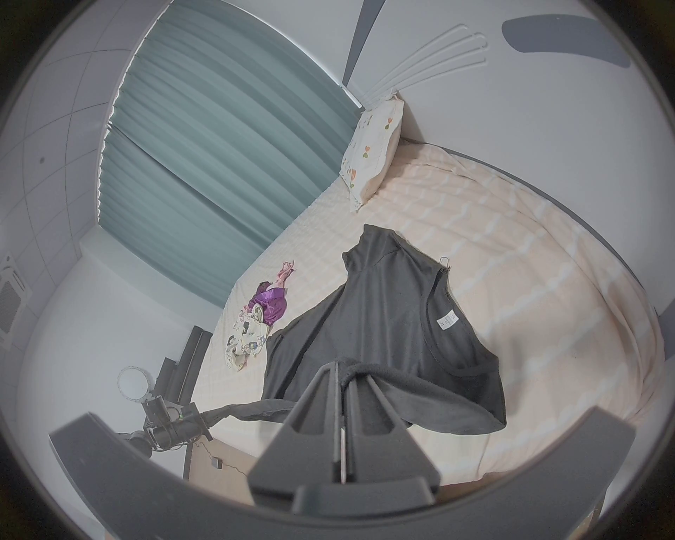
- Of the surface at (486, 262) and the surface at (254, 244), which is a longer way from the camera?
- The surface at (254, 244)
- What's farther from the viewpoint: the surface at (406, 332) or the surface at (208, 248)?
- The surface at (208, 248)
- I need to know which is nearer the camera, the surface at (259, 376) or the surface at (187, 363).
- The surface at (259, 376)
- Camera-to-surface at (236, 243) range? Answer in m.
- 1.9 metres
